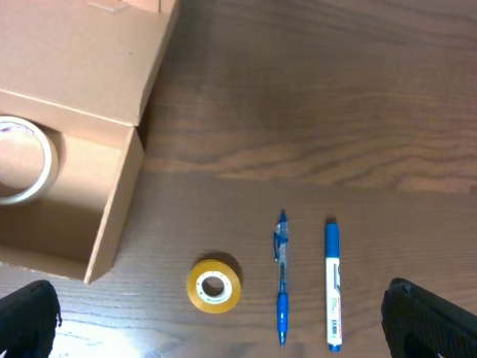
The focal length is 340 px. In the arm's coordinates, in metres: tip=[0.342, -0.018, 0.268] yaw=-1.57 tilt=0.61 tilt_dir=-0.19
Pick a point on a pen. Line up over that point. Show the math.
Pen: at (334, 297)
Where the gripper would land: (185, 256)
Error right in the image: about 0.164 m
Error up in the image: about -0.043 m
Image right, in the arm's axes = (cos(yaw), sin(yaw)) = (cos(-1.57), sin(-1.57)) = (0.001, -1.000)
Image up, in the arm's axes = (-sin(yaw), cos(yaw)) = (1.000, 0.001)
Move = error right * image right + error up * image up = 0.164 * (0.001, -1.000) + (-0.043) * (1.000, 0.001) = (-0.043, -0.164) m
Target = tip + move = (0.342, -0.018) + (-0.043, -0.164) = (0.299, -0.182) m
Length of the move = sqrt((-0.043)^2 + (-0.164)^2) = 0.170 m
Already lined up (within 0.02 m)? 0.170 >= 0.02, so no
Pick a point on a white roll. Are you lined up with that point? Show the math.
White roll: at (1, 124)
Where the gripper would land: (185, 256)
Error right in the image: about -0.192 m
Error up in the image: about 0.133 m
Image right, in the arm's axes = (cos(yaw), sin(yaw)) = (cos(-1.57), sin(-1.57)) = (0.001, -1.000)
Image up, in the arm's axes = (-sin(yaw), cos(yaw)) = (1.000, 0.001)
Move = error right * image right + error up * image up = -0.192 * (0.001, -1.000) + 0.133 * (1.000, 0.001) = (0.133, 0.192) m
Target = tip + move = (0.342, -0.018) + (0.133, 0.192) = (0.475, 0.174) m
Length of the move = sqrt(0.133^2 + 0.192^2) = 0.234 m
Lined up (within 0.02 m)? 0.234 >= 0.02, so no
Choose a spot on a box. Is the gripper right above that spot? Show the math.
Box: at (49, 62)
Where the gripper would land: (185, 256)
Error right in the image: about -0.124 m
Error up in the image: about 0.169 m
Image right, in the arm's axes = (cos(yaw), sin(yaw)) = (cos(-1.57), sin(-1.57)) = (0.001, -1.000)
Image up, in the arm's axes = (-sin(yaw), cos(yaw)) = (1.000, 0.001)
Move = error right * image right + error up * image up = -0.124 * (0.001, -1.000) + 0.169 * (1.000, 0.001) = (0.169, 0.124) m
Target = tip + move = (0.342, -0.018) + (0.169, 0.124) = (0.511, 0.106) m
Length of the move = sqrt(0.169^2 + 0.124^2) = 0.210 m
Lined up (within 0.02 m)? 0.210 >= 0.02, so no
